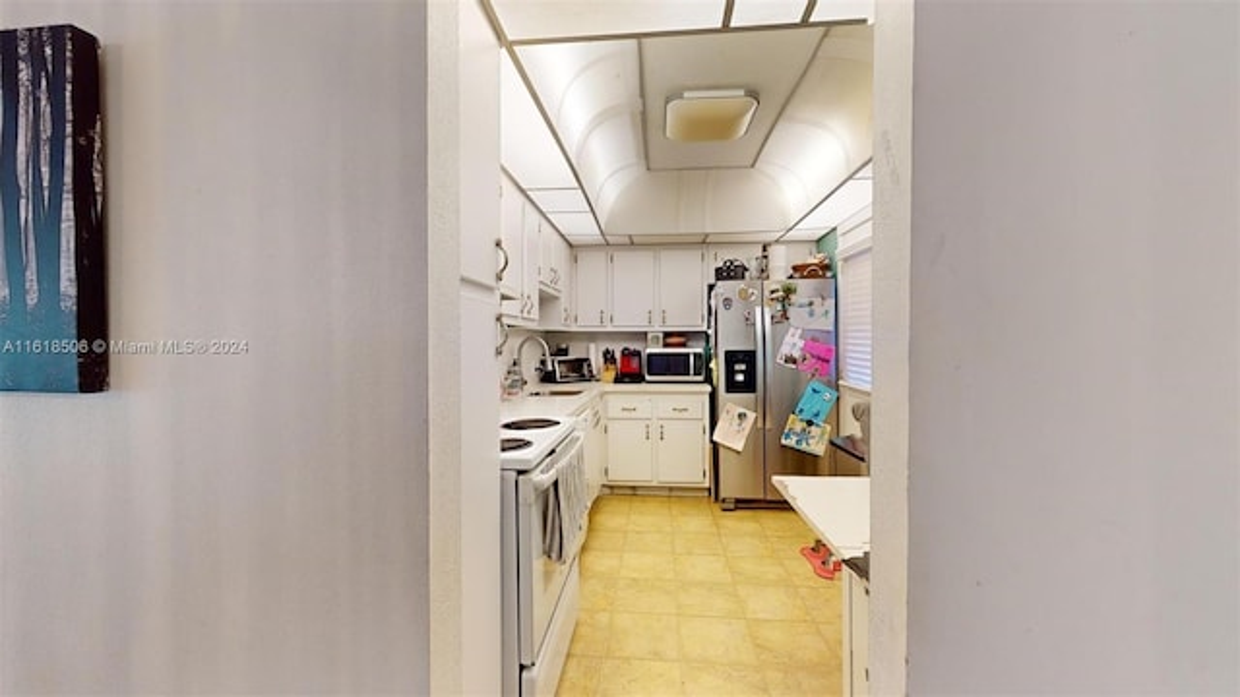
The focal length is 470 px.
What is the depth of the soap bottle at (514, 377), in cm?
336.1
